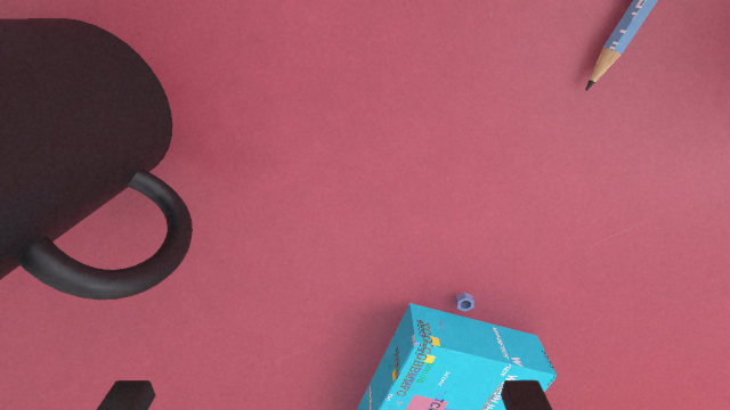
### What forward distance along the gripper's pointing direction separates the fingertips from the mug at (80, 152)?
4.3 cm.

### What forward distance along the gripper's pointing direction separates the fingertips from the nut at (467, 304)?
10.1 cm.

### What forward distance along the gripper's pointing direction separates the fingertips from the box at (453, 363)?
7.3 cm.

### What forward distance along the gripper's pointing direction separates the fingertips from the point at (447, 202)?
10.3 cm.

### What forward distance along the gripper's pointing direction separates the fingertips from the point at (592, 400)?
10.4 cm.

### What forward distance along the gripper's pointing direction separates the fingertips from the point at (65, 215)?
3.4 cm.

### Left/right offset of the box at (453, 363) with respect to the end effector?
Right by 6.0 cm.

